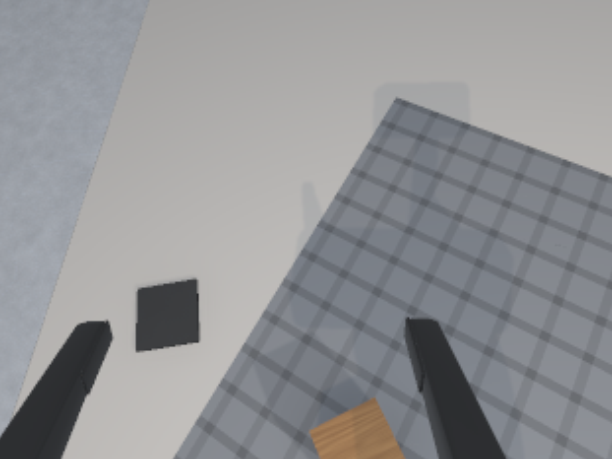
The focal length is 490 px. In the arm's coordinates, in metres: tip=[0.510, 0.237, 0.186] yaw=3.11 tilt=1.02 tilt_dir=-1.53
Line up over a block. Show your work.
Block: at (357, 450)
Spot straight below the gripper: (327, 412)
Offset right in the picture ≈ 0.020 m
Offset up in the picture ≈ -0.024 m
Picture right, in the arm's axes = (cos(yaw), sin(yaw)) = (cos(3.11), sin(3.11)) = (-1.000, 0.032)
Picture up, in the arm's axes = (-sin(yaw), cos(yaw)) = (-0.032, -1.000)
Move = offset right × picture right + offset up × picture up = 0.020 × (-1.000, 0.032) + (-0.024) × (-0.032, -1.000) = (-0.019, 0.025) m
Target = tip + move = (0.510, 0.237) + (-0.019, 0.025) = (0.491, 0.262) m
Length of the move = √((-0.019)² + 0.025²) = 0.031 m
Already lined up (within 0.02 m)? 0.031 ≥ 0.02, so no
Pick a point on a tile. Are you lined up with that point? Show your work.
Tile: at (168, 316)
Spot straight below the gripper: (327, 412)
Offset right in the picture ≈ -0.126 m
Offset up in the picture ≈ 0.072 m
Picture right, in the arm's axes = (cos(yaw), sin(yaw)) = (cos(3.11), sin(3.11)) = (-1.000, 0.032)
Picture up, in the arm's axes = (-sin(yaw), cos(yaw)) = (-0.032, -1.000)
Move = offset right × picture right + offset up × picture up = -0.126 × (-1.000, 0.032) + 0.072 × (-0.032, -1.000) = (0.124, -0.076) m
Target = tip + move = (0.510, 0.237) + (0.124, -0.076) = (0.634, 0.161) m
Length of the move = √(0.124² + (-0.076)²) = 0.145 m
Lined up (within 0.02 m)? 0.145 ≥ 0.02, so no
